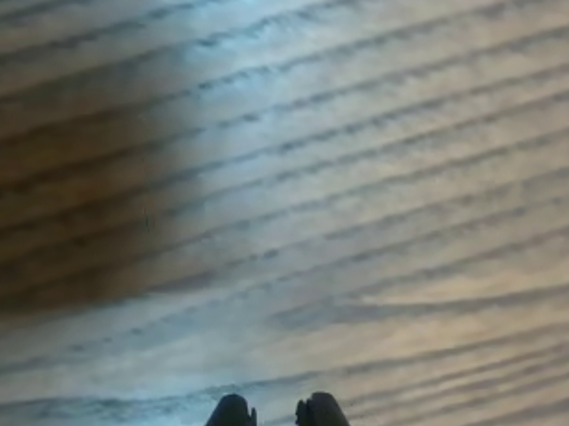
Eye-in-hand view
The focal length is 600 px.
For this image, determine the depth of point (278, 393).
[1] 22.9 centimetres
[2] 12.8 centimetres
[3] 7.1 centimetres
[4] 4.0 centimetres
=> [2] 12.8 centimetres
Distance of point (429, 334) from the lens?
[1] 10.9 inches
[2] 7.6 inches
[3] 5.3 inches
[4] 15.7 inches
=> [3] 5.3 inches
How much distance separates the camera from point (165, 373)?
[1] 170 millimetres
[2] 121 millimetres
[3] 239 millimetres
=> [2] 121 millimetres
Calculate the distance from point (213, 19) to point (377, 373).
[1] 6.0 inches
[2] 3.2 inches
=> [2] 3.2 inches
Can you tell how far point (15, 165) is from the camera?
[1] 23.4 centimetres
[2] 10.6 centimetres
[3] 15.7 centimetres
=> [2] 10.6 centimetres
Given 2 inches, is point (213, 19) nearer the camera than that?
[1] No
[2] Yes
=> [1] No
